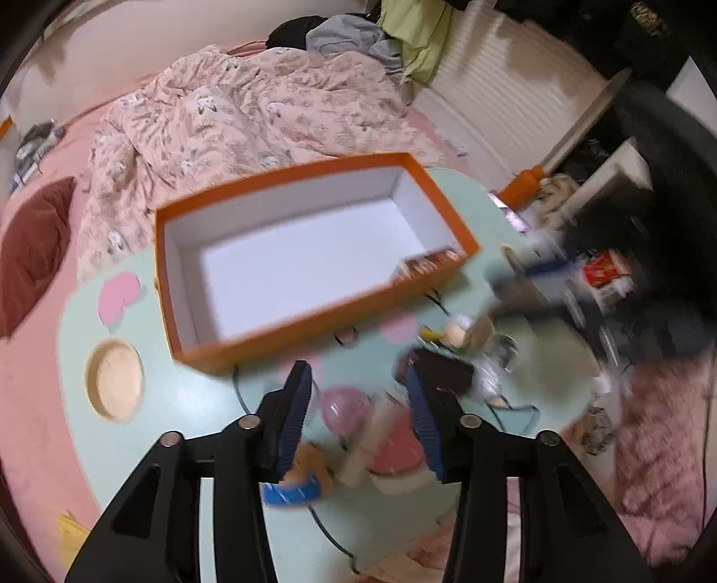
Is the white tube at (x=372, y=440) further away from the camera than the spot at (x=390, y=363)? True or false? False.
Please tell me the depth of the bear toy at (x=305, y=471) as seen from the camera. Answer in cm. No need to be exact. 15
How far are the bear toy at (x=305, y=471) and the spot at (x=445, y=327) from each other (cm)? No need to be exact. 16
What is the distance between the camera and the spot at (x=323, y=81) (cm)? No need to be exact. 70
